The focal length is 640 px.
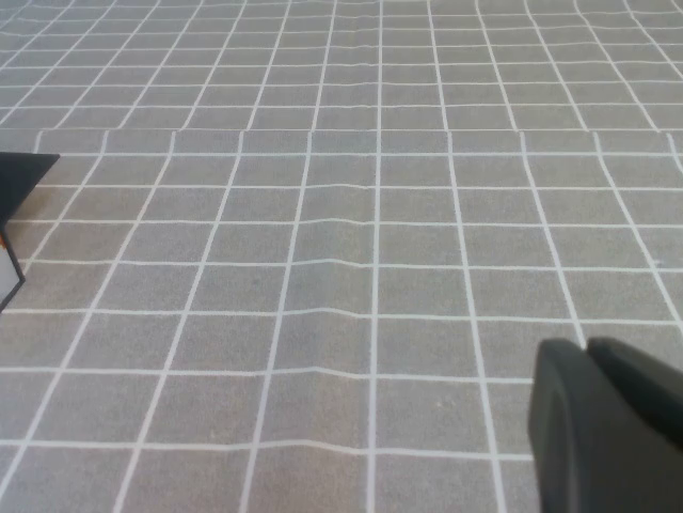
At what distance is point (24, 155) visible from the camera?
390mm

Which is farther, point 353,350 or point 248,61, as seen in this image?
point 248,61

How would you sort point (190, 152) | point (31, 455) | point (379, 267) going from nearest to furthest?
point (31, 455)
point (379, 267)
point (190, 152)

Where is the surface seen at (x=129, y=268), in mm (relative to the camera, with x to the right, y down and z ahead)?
(-113, 3, 359)

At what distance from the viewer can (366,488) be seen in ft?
0.833

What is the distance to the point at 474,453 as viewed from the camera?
266mm

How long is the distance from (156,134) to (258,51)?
0.175 metres

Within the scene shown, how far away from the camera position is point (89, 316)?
33.0 centimetres

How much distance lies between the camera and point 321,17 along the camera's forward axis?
2.239 ft

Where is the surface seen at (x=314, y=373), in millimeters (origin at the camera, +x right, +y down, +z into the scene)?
(-8, 51, 300)

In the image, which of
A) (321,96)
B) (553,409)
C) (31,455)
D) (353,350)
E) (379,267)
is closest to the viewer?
(553,409)

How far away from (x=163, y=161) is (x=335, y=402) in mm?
243

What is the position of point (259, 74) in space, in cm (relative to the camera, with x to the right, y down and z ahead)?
(-6.4, -16.8, 57.0)

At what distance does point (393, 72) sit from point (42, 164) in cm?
31.5

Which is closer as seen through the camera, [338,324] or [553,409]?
[553,409]

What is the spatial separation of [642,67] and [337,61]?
271 millimetres

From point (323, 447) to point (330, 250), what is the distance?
0.133 meters

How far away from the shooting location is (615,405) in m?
0.089

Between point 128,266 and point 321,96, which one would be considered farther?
point 321,96

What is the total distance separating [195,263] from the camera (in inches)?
14.29

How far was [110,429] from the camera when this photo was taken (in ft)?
0.907

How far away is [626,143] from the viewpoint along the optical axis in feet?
1.538

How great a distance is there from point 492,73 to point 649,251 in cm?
25.6
